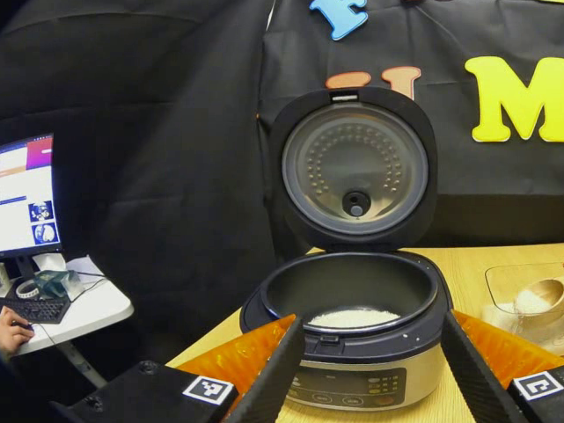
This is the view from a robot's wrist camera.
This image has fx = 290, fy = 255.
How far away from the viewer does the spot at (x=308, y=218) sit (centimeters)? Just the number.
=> 38.1
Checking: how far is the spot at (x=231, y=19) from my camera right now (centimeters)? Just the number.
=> 82.4
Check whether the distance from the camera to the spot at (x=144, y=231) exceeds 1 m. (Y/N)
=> N
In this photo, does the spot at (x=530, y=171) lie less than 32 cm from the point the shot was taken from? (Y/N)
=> N
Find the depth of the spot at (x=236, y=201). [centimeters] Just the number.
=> 95.5
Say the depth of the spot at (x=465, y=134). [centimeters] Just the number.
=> 58.1
